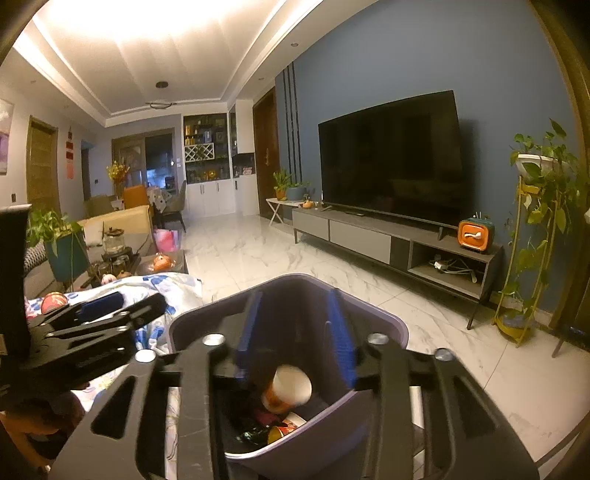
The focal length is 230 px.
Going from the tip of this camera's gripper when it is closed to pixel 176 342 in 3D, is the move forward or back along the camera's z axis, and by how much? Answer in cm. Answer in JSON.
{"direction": "forward", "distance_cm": 12.3}

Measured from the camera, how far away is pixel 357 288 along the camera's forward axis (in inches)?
57.23

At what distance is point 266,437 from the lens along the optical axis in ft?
0.803

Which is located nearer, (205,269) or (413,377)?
(413,377)

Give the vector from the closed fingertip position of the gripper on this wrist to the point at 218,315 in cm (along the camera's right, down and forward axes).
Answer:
(-11.0, 6.9, 17.7)

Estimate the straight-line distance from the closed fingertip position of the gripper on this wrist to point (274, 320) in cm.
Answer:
24.2

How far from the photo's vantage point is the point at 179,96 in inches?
134.11

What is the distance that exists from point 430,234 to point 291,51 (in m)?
2.747

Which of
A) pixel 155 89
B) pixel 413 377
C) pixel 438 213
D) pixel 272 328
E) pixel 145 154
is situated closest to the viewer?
pixel 413 377

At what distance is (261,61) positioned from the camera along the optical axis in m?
2.448

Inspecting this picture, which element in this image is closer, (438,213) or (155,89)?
(438,213)

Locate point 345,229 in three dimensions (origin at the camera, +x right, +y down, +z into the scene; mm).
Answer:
(390, -96, 1689)

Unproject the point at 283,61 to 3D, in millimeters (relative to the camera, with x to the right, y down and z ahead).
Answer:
(-143, -2545, 2476)

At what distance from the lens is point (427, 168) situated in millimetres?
1193

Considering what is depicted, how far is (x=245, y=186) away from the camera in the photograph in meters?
4.516

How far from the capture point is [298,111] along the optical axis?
8.677 ft

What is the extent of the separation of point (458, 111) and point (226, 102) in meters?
4.765

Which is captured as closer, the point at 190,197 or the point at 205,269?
the point at 205,269

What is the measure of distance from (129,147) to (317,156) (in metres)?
4.155

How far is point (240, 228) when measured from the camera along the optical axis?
3.444m

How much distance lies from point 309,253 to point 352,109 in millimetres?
1443

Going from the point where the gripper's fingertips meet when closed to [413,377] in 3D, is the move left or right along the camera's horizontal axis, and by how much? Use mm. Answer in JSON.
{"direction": "right", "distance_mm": 41}

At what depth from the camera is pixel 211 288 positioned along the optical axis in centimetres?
161.7

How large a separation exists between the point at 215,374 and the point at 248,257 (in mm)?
2175

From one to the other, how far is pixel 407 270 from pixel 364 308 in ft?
3.746

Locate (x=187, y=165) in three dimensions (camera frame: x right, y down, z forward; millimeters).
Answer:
(-2309, -1661, 4402)

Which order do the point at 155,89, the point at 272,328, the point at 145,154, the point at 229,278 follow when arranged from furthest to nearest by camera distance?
the point at 145,154, the point at 155,89, the point at 229,278, the point at 272,328
